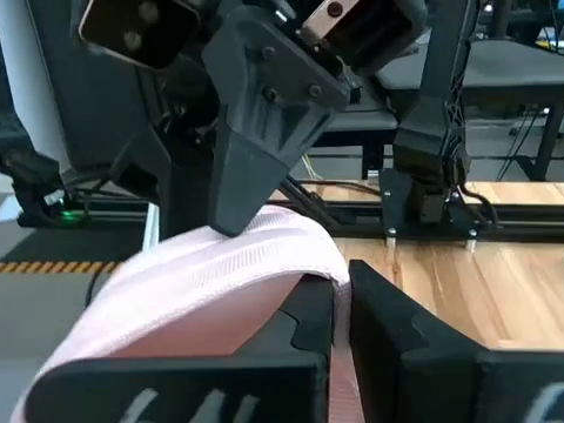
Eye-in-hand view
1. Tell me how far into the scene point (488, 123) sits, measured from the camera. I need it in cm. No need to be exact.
321 centimetres.
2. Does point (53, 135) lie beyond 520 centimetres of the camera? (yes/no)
No.
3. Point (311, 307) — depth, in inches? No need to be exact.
3 inches.
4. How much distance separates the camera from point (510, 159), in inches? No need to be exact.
102 inches.
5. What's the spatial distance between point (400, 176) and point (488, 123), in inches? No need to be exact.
122 inches.
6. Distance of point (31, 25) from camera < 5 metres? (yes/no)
Yes.
